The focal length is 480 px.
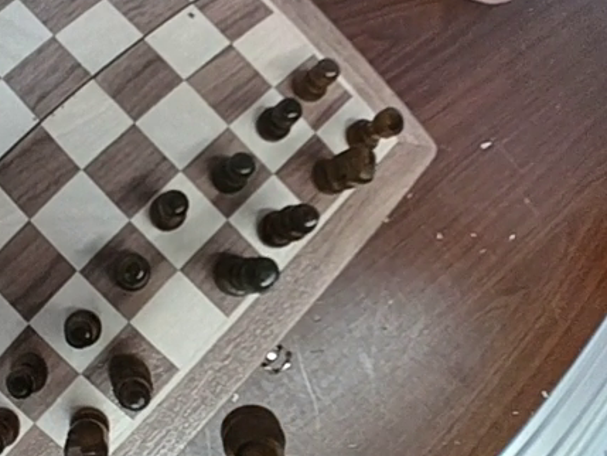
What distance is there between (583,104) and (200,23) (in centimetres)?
32.9

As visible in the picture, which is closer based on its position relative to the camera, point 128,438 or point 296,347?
point 128,438

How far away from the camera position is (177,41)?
205 mm

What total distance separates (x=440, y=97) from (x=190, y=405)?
0.769 feet

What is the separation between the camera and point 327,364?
24.3 cm

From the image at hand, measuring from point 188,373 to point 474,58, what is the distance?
0.903 ft

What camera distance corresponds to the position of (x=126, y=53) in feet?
0.642

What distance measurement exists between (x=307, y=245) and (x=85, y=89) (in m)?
0.123

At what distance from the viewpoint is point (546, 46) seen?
34.8 centimetres

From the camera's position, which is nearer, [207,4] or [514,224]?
[207,4]

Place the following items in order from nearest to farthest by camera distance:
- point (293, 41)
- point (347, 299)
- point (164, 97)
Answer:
point (164, 97), point (293, 41), point (347, 299)

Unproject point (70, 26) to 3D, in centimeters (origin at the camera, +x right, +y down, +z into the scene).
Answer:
(-10.5, -9.3, 18.6)

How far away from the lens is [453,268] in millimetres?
281

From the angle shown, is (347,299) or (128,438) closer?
(128,438)

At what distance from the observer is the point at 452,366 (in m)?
0.274

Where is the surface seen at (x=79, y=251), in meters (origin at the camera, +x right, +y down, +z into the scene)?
(-0.091, 0.009, 0.181)

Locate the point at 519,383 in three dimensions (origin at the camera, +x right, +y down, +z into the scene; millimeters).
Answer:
(151, 106, 295)

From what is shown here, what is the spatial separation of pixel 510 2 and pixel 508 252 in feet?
0.677

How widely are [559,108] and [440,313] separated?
206mm

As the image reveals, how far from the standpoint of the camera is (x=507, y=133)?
313 mm

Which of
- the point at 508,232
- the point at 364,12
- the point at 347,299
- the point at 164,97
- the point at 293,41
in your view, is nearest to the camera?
the point at 164,97

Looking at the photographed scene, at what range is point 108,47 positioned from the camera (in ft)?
0.632

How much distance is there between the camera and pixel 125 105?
19.3 cm
